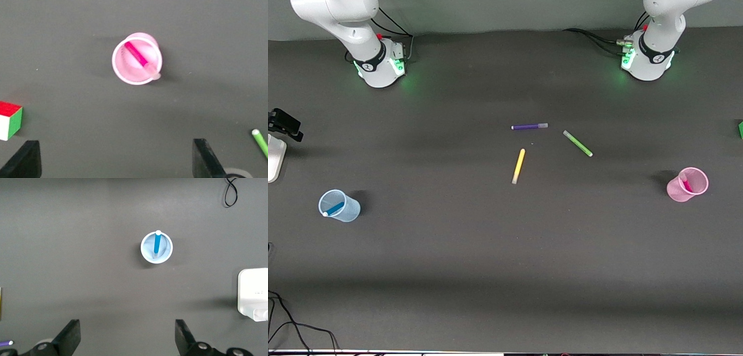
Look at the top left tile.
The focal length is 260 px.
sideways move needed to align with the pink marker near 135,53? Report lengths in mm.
13 millimeters to the right

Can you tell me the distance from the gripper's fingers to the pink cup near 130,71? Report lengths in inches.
14 inches

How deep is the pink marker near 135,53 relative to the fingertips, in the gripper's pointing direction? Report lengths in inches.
15 inches

